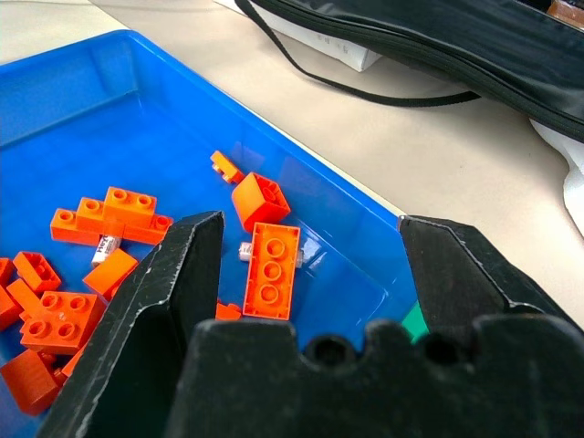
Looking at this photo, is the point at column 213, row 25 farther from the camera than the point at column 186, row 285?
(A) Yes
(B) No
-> (A)
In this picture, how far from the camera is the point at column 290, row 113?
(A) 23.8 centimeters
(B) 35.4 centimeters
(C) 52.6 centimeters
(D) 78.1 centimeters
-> (B)
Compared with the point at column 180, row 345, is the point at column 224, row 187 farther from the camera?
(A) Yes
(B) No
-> (A)
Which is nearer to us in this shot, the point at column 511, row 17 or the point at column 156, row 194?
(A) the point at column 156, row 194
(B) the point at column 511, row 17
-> (A)
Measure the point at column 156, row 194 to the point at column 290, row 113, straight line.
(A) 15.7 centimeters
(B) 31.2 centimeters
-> (A)
